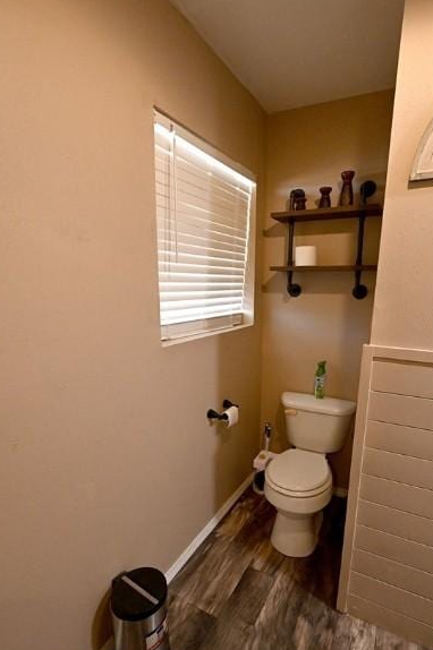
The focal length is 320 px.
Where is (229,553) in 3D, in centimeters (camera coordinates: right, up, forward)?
(7, -122, 162)

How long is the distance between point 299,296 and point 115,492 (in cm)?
152

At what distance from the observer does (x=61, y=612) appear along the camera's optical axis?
3.28 feet

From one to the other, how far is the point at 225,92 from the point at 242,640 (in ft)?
8.10

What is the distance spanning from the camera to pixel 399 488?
1141 mm

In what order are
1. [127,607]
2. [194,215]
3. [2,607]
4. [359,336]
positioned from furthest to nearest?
[359,336]
[194,215]
[127,607]
[2,607]

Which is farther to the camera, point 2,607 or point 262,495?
point 262,495

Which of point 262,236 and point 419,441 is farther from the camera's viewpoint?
point 262,236

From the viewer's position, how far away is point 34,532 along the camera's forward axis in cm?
93

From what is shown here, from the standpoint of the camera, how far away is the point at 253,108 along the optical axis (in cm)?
199

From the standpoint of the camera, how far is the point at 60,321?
993 millimetres

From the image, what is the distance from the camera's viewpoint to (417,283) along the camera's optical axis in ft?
3.58

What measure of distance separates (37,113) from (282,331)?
1.64 meters

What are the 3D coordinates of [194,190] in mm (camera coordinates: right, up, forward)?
(-92, 608, 1580)

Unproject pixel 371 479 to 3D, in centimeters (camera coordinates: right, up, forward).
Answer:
(62, -62, 119)

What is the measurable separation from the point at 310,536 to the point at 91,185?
1.84 meters

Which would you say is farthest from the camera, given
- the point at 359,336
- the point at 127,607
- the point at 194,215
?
the point at 359,336

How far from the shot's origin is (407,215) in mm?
1102

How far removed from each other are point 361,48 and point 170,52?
0.88 metres

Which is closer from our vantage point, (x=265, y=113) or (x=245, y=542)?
(x=245, y=542)

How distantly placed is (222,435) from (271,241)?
4.19ft

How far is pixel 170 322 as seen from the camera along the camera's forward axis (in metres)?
1.46

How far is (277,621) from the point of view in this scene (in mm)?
1255
